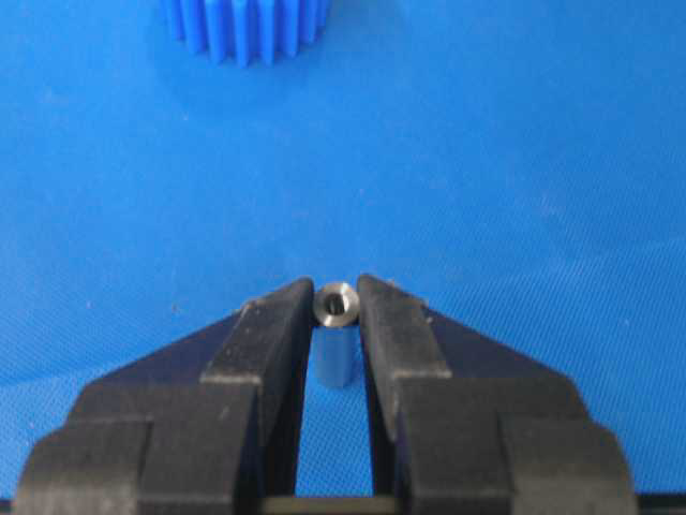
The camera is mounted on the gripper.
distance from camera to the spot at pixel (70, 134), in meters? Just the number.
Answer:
0.237
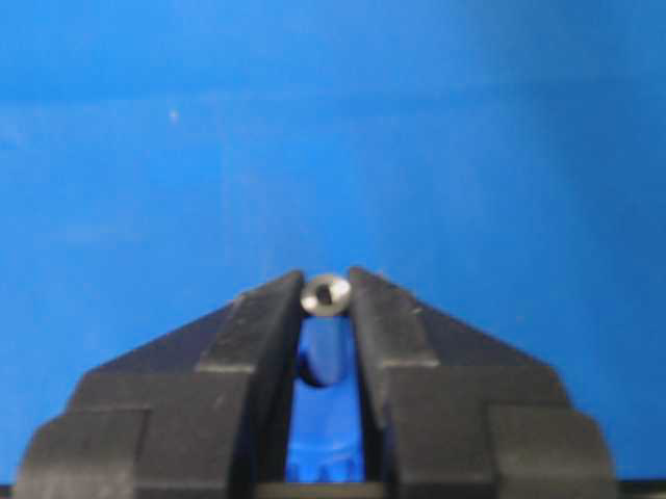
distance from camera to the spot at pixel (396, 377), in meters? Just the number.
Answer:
0.097
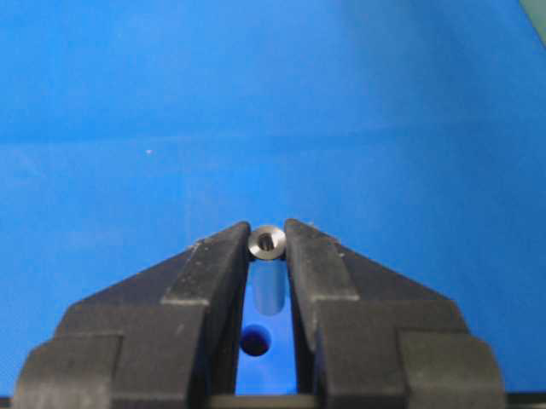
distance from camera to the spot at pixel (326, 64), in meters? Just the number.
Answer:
0.388
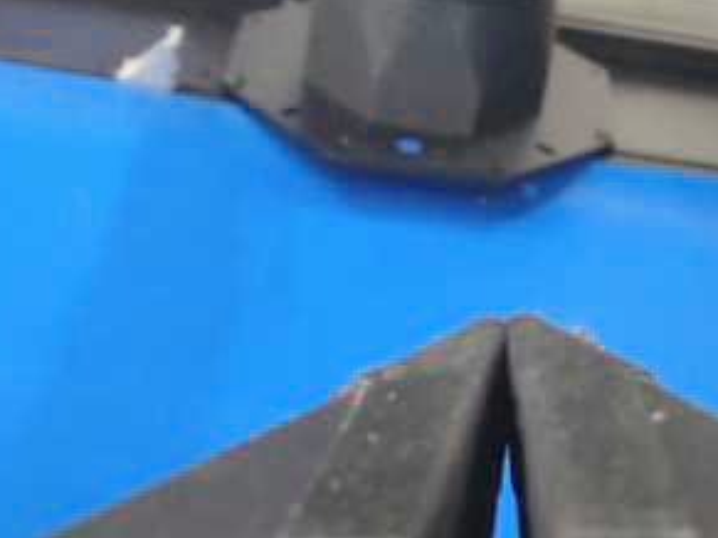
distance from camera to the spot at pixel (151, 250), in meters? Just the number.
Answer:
0.714
